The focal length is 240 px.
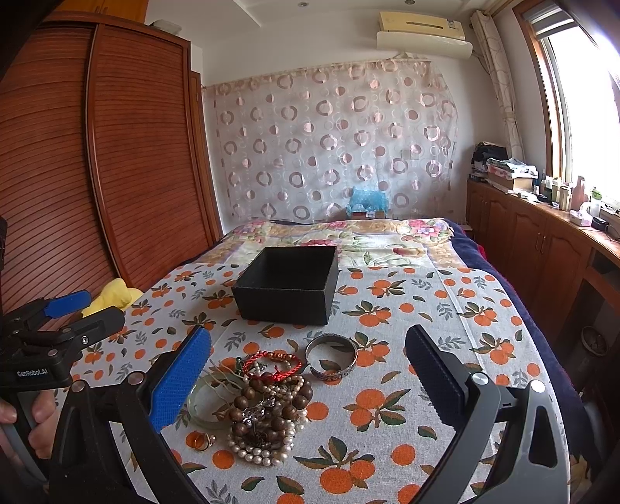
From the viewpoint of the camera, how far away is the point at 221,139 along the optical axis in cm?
205.3

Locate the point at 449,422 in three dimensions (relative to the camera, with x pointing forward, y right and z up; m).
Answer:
(0.055, 0.046, -0.053)

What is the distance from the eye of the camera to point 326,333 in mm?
275

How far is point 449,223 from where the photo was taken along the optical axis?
1311 millimetres

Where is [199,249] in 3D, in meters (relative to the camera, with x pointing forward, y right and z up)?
(1.346, -0.666, 0.071)

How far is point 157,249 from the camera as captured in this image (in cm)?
100.3

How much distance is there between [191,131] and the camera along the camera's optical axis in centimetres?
115.3

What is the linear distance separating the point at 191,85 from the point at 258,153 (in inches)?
41.61

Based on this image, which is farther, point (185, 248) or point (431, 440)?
point (185, 248)

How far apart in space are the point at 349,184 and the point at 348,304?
6.328 feet

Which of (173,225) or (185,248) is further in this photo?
(185,248)

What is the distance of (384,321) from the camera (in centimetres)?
29.6

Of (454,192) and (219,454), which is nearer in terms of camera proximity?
(219,454)

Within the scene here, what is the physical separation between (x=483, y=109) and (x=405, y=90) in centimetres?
79.5

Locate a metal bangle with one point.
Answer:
(331, 359)

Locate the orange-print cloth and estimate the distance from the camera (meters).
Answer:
(426, 310), 0.299 meters

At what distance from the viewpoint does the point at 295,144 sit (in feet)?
6.497

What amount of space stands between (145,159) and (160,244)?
0.438 m

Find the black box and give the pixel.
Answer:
[289, 285]

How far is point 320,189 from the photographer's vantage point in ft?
7.007
